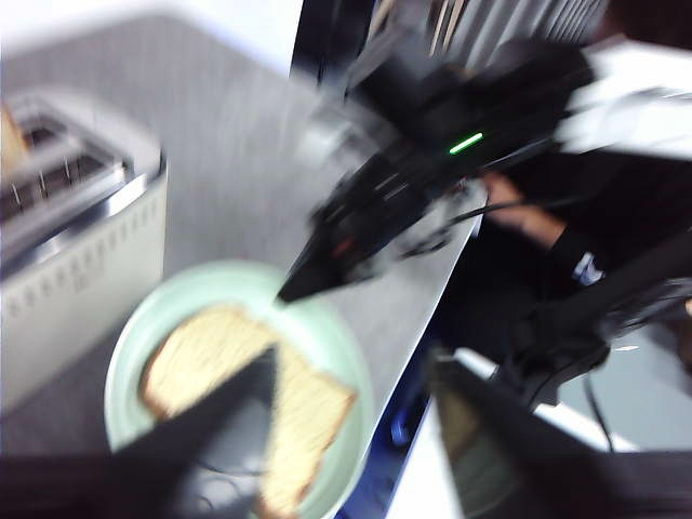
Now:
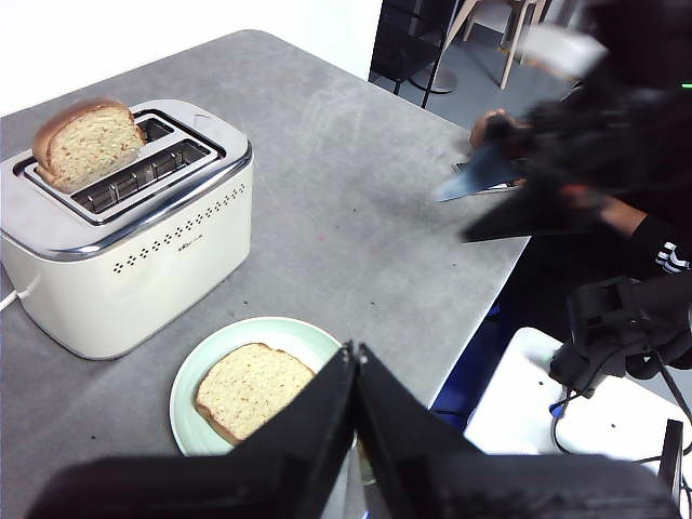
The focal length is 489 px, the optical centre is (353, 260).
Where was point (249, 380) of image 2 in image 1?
hidden
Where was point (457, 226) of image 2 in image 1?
hidden
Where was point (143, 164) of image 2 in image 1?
[29, 181]
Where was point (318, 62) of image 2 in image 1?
[238, 54]
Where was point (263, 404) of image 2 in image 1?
hidden
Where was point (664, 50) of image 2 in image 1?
moved
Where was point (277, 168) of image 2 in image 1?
[193, 174]
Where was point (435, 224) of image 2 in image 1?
hidden
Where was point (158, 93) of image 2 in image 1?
[49, 80]
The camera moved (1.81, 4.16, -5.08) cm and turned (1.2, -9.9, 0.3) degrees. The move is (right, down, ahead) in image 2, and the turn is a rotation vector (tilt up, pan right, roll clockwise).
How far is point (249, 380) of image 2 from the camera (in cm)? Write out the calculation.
Match in image 1: hidden, so can't triangulate
Depth ≈ 53.4 cm
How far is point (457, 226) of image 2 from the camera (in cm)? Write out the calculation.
Match in image 1: hidden, so can't triangulate
Depth ≈ 79.1 cm
